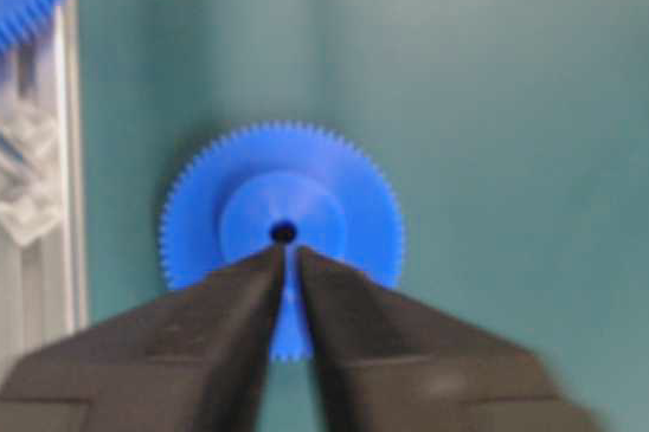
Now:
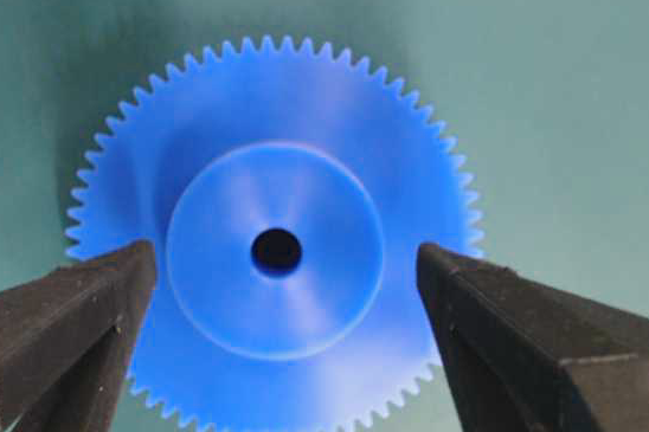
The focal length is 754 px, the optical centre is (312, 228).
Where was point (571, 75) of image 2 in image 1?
[457, 176]
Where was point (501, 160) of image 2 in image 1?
[420, 225]
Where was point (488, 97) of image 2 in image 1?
[410, 190]
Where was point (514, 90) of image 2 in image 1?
[425, 185]
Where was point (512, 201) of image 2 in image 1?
[428, 249]
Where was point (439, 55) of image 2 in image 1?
[380, 167]
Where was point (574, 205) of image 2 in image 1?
[467, 250]
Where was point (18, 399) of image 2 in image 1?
on the gripper
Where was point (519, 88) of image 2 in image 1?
[427, 184]
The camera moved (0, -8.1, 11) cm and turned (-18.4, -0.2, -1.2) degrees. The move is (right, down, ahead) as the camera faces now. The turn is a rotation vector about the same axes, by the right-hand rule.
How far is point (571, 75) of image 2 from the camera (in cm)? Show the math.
Match in image 1: (457, 176)
Lens distortion: small
Without the rotation = (457, 176) rotated by (18.4, 0.2, 1.2) degrees = (475, -79)
Disparity in y = -79 - 75 = -154 px
Pixels from centre = -79 - 228 = -307 px
Depth = (focal length · move down - pixels from centre · move ahead) / disparity = (754 · (-8.1) - (-307) · 11) / (-154) = (-6107.4 - (-3377)) / (-154) = -2730.4 / (-154) = 17.7 cm
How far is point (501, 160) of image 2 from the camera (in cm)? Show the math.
Match in image 1: (420, 225)
Lens distortion: small
Without the rotation = (420, 225) rotated by (18.4, 0.2, 1.2) degrees = (431, -24)
Disparity in y = -24 - 160 = -184 px
Pixels from centre = -24 - 228 = -252 px
Depth = (focal length · move down - pixels from centre · move ahead) / disparity = (754 · (-8.1) - (-252) · 11) / (-184) = (-6107.4 - (-2772)) / (-184) = -3335.4 / (-184) = 18.1 cm
